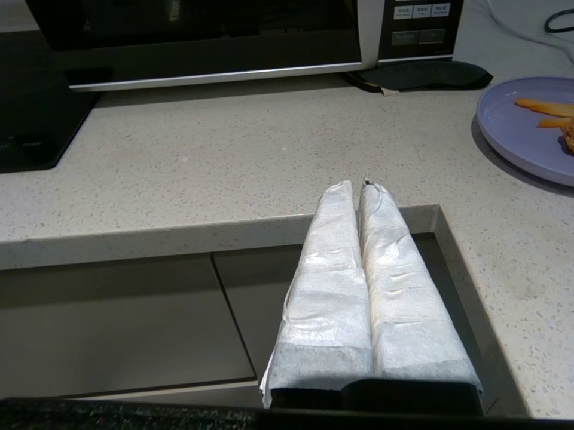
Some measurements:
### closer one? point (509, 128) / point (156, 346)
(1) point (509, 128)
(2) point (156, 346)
1

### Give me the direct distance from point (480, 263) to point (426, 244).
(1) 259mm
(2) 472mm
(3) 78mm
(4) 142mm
3

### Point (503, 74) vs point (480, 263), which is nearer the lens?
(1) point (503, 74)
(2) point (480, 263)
2

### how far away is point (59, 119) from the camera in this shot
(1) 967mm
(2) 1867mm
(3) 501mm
3

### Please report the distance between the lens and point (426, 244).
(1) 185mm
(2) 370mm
2

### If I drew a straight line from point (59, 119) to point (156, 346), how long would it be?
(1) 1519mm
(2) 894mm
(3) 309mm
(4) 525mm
3

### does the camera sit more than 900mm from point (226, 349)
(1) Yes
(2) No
2

